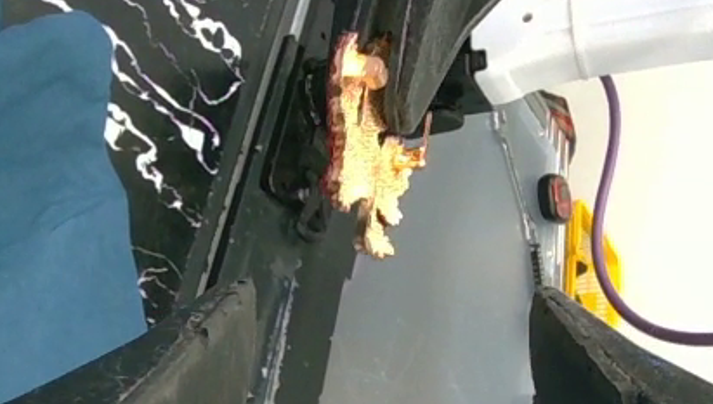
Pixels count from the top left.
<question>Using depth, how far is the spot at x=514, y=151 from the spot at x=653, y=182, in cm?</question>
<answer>Close to 181.0 centimeters.</answer>
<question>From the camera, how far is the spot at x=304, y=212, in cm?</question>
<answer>Close to 54.0 centimeters.</answer>
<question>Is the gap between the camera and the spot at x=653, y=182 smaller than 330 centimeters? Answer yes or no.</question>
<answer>Yes.</answer>
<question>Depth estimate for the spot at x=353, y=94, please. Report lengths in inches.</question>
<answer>Around 5.3 inches.</answer>
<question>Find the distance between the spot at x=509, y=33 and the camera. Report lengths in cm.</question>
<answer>It's 47.2 centimeters away.</answer>
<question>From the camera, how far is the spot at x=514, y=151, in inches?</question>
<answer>Somewhere near 36.4 inches.</answer>
